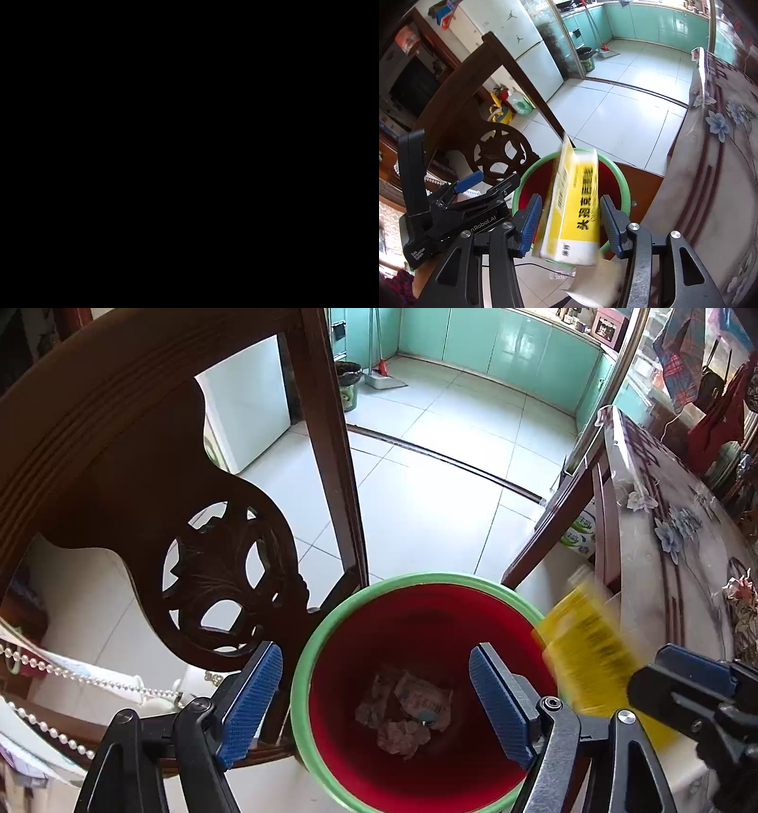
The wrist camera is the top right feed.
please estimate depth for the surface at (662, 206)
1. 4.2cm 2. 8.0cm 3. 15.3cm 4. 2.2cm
3
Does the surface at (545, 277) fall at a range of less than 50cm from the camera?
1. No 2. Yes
1
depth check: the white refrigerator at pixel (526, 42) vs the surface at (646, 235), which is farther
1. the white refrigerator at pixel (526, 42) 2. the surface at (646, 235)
1
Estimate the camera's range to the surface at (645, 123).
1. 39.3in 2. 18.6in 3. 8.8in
1
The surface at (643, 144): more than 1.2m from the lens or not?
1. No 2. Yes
1
